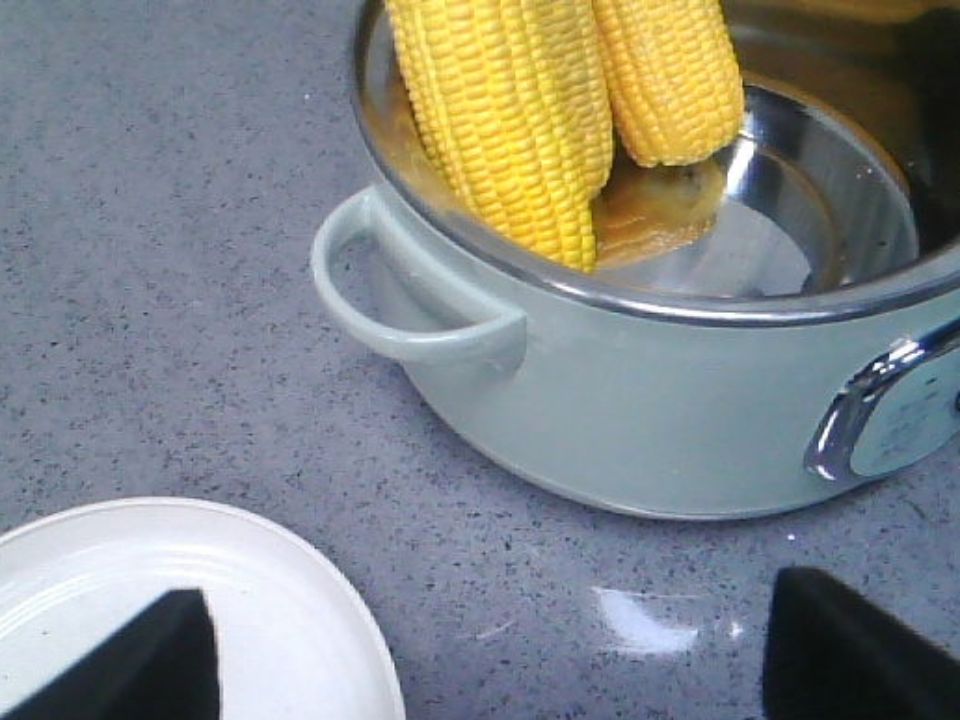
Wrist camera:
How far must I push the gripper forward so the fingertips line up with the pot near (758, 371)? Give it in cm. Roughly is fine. 14 centimetres.
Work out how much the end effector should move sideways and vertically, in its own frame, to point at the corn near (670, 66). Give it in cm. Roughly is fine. 7 centimetres to the right; 6 centimetres up.
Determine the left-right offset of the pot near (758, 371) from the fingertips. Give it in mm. 75 millimetres to the right.
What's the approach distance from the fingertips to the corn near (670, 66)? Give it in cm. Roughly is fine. 26 centimetres.
